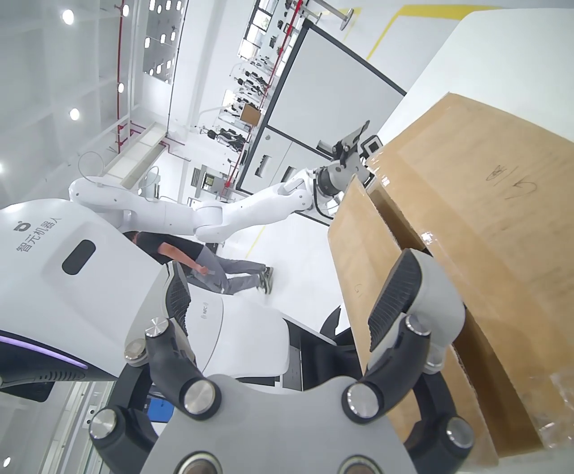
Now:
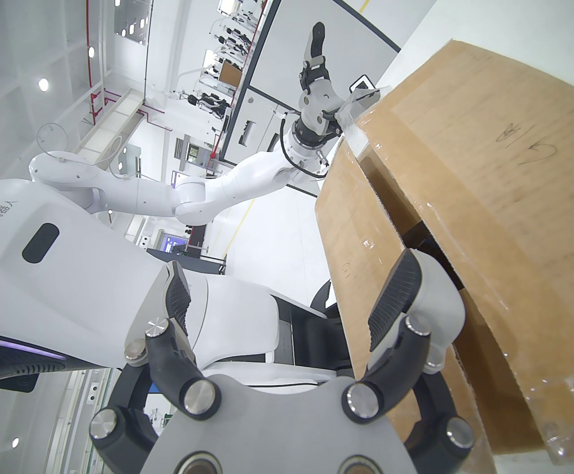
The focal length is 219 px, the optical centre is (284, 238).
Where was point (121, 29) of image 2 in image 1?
[149, 69]
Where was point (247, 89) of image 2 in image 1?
[265, 128]
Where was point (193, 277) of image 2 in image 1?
[208, 296]
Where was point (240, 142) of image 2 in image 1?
[256, 173]
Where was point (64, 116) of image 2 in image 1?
[91, 143]
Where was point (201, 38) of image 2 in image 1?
[222, 80]
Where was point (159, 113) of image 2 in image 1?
[180, 145]
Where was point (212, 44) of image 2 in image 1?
[231, 85]
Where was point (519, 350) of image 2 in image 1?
[511, 354]
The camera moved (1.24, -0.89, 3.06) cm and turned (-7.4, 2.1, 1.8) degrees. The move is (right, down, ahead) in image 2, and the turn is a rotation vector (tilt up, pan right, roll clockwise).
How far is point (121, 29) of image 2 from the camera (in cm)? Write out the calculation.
In image 1: (149, 69)
Lens distortion: too large to triangulate
Depth ≈ 395.6 cm
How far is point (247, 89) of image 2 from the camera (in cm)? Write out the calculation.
In image 1: (265, 128)
Lens distortion: too large to triangulate
Depth ≈ 76.6 cm
